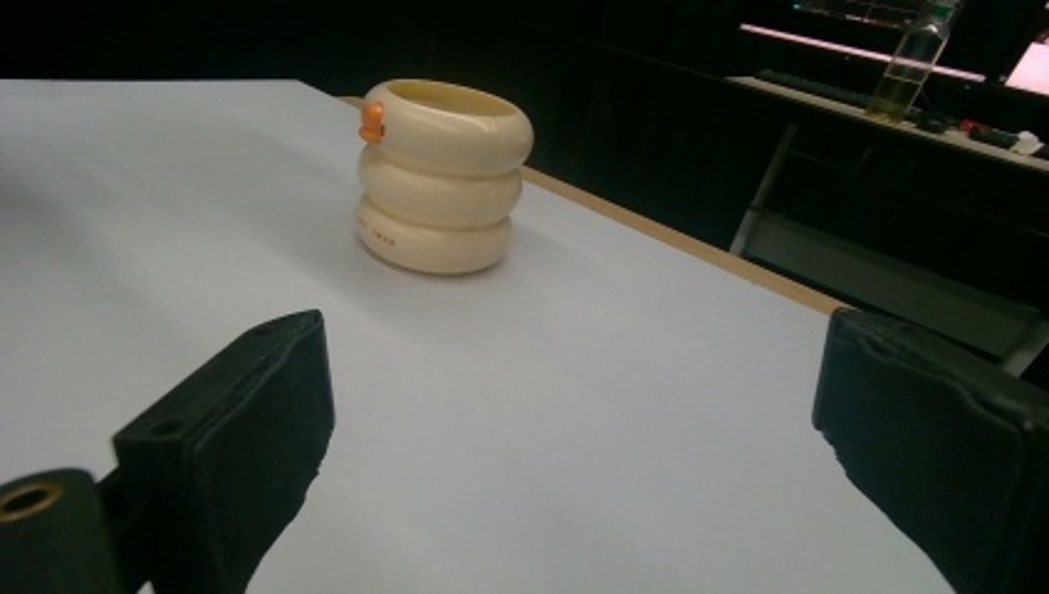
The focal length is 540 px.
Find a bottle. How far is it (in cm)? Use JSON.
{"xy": [924, 43], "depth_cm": 104.3}
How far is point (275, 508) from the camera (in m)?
0.07
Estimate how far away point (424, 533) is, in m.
0.18
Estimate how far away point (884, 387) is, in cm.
7.4
